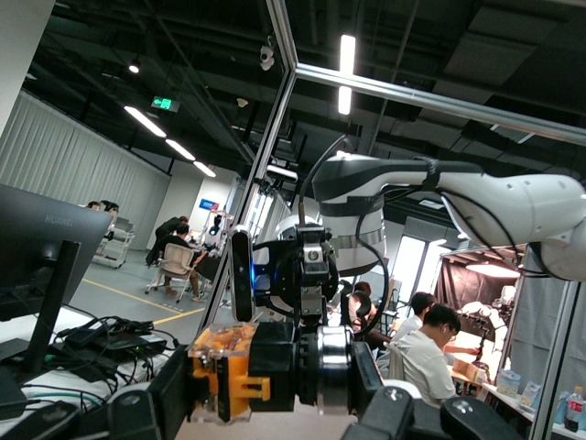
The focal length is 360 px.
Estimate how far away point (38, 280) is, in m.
0.911
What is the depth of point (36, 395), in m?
0.767
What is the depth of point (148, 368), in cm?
107.2
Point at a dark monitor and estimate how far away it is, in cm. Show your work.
Location: (43, 228)
Endpoints: (25, 314), (56, 199)
Apparent size = sqrt((56 - 25)^2 + (314 - 199)^2) = 119 px
Real size ≈ 30.6 cm
Depth = focal length * real size / apparent size = 360 * 30.6 / 119 = 92.6 cm
